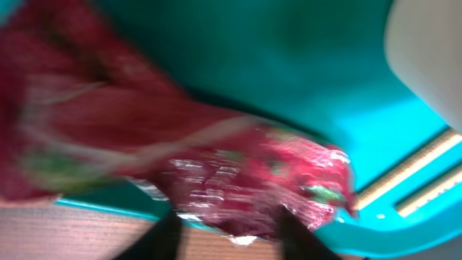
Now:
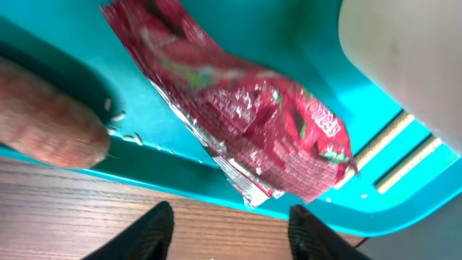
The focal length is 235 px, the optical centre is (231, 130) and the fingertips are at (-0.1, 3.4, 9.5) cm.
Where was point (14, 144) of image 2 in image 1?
out of view
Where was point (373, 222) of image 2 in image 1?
[385, 242]
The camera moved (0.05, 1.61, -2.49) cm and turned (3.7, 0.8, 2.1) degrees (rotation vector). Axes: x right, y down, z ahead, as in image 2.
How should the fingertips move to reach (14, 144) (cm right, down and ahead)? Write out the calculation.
Same point in image 1: out of view, so can't triangulate
Depth ≈ 8.3 cm
Right of the camera = (x - centre x) * depth / focal length = (14 - 231) * 8.3 / 235 = -7.7 cm
Down from the camera = (y - centre y) * depth / focal length = (144 - 130) * 8.3 / 235 = 0.5 cm
From the fingertips = (right, down, depth) - fingertips = (-7.7, 0.5, 8.3) - (-0.1, 3.4, 9.5) = (-7.6, -2.9, -1.2) cm
Between the fingers? no
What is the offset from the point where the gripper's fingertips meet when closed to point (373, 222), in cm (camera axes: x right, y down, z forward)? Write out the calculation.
Same point in image 1: (385, 242)
Lens distortion: small
With the camera's turn undone = (385, 242) rotated by (-3.7, -0.8, -2.1) degrees = (390, 254)
Parallax in y = 254 - 222 = 32 px
Pixels from centre = 254 - 130 = 124 px
Depth = (focal length * move down - pixels from centre * move ahead) / parallax = (235 * 1.61 - 124 * (-2.49)) / 32 = (378.35 - (-308.76)) / 32 = 687.11 / 32 = 21.5 cm
Right of the camera = (x - centre x) * depth / focal length = (373 - 231) * 21.5 / 235 = 13.0 cm
Down from the camera = (y - centre y) * depth / focal length = (222 - 130) * 21.5 / 235 = 8.4 cm
From the fingertips = (right, down, depth) - fingertips = (13.0, 8.4, 21.5) - (-0.1, 3.4, 9.5) = (13.1, 5.0, 12.0) cm
Between the fingers? no
